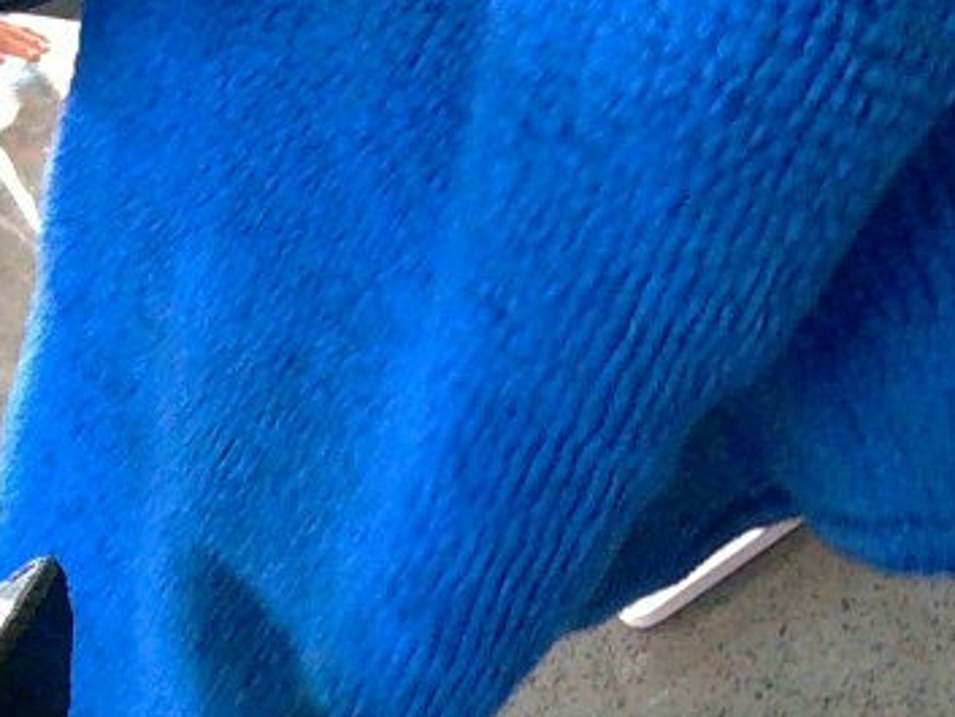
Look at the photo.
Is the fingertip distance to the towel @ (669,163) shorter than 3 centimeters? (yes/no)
No.
